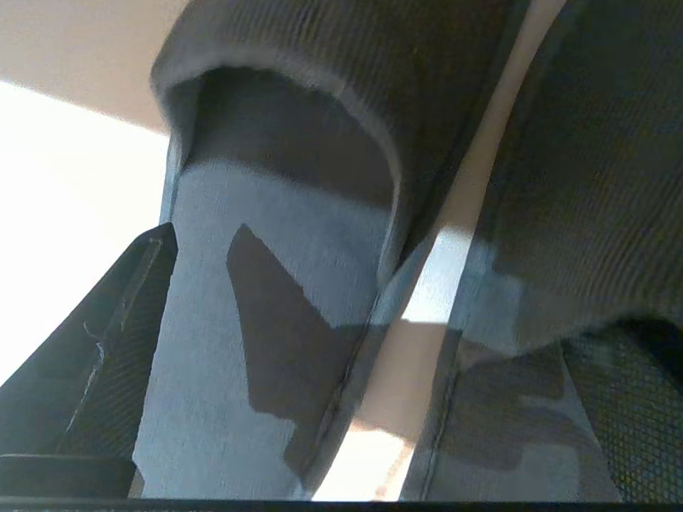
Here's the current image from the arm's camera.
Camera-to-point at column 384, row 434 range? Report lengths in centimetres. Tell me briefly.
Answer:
Around 14.9 centimeters.
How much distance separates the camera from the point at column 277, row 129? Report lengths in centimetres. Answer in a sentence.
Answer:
The point at column 277, row 129 sits about 15.1 centimeters away.
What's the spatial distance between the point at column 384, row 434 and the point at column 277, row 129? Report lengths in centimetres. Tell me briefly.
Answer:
About 10.6 centimeters, straight-line.
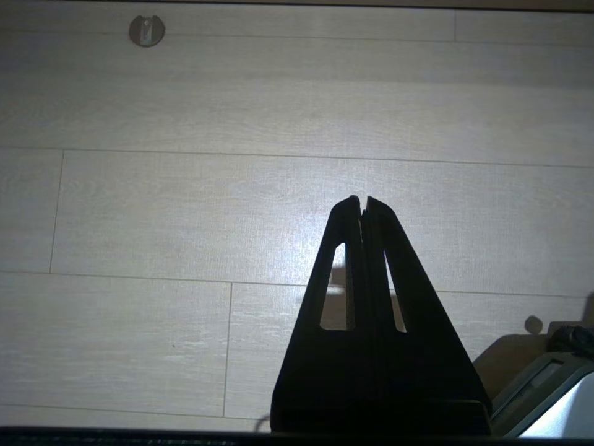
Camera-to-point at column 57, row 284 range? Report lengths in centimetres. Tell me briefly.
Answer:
Around 64.4 centimeters.
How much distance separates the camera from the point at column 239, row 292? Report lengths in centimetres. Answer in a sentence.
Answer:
The point at column 239, row 292 sits about 61.1 centimeters away.
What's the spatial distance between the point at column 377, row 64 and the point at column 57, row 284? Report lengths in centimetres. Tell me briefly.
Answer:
About 60.8 centimeters, straight-line.
